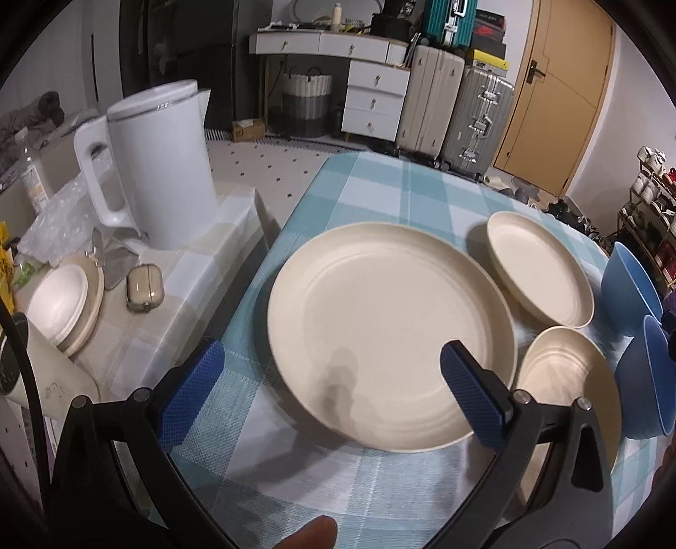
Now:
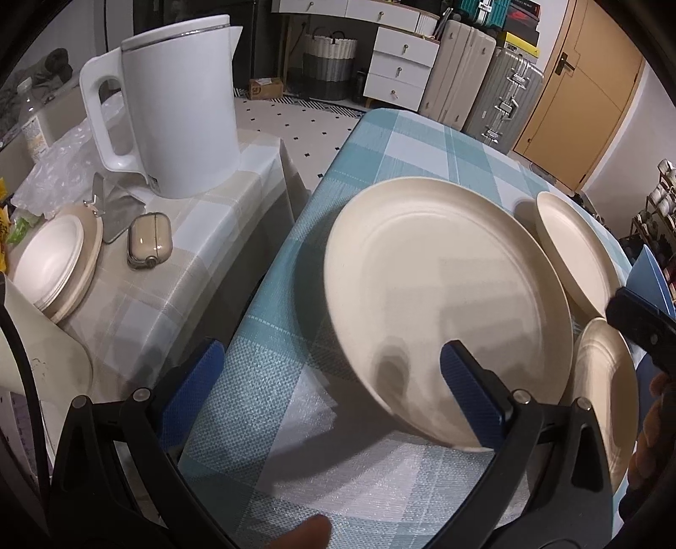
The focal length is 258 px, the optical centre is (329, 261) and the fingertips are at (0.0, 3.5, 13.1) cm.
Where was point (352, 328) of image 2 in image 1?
[292, 361]
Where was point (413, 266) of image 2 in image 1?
[355, 302]
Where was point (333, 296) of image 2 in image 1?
[275, 336]
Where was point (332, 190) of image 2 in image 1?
[288, 241]
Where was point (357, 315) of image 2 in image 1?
[299, 348]
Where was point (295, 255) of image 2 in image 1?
[254, 300]
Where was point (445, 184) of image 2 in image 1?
[388, 226]
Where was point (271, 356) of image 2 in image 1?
[235, 376]
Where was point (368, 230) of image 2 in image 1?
[312, 276]
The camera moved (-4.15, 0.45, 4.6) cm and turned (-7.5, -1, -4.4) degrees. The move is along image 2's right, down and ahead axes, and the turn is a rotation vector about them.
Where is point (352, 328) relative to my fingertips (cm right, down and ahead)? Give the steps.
Match in image 1: (292, 361)
Lens distortion: small
Corrected for the turn = (292, 361) rotated by (7.5, 1, 4.4) degrees = (292, 321)
Disparity in x = 292 - 352 = -60 px
Pixels from centre = 292 - 329 = -37 px
Depth = (focal length × move right - pixels from centre × move ahead) / disparity = (258 × (-4.15) - (-37) × 4.6) / (-60) = (-1070.7 - (-170.2)) / (-60) = -900.5 / (-60) = 15.0 cm
Right of the camera = (x - centre x) × depth / focal length = (352 - 329) × 15.0 / 258 = 1.3 cm
Down from the camera = (y - centre y) × depth / focal length = (328 - 261) × 15.0 / 258 = 3.9 cm
Offset = (right, down, depth) - fingertips = (1.3, 3.9, 15.0) - (0.0, 3.5, 13.1) = (1.3, 0.4, 1.9) cm
Between the fingers? no
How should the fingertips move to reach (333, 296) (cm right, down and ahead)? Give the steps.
Match in image 1: (275, 336)
Lens distortion: small
Corrected for the turn = (275, 336) rotated by (7.5, 1, 4.4) degrees = (277, 296)
Disparity in x = 277 - 333 = -56 px
Pixels from centre = 277 - 329 = -52 px
Depth = (focal length × move right - pixels from centre × move ahead) / disparity = (258 × (-4.15) - (-52) × 4.6) / (-56) = (-1070.7 - (-239.2)) / (-56) = -831.5 / (-56) = 14.8 cm
Right of the camera = (x - centre x) × depth / focal length = (333 - 329) × 14.8 / 258 = 0.2 cm
Down from the camera = (y - centre y) × depth / focal length = (296 - 261) × 14.8 / 258 = 2.0 cm
Offset = (right, down, depth) - fingertips = (0.2, 2.0, 14.8) - (0.0, 3.5, 13.1) = (0.2, -1.5, 1.7) cm
Between the fingers? no
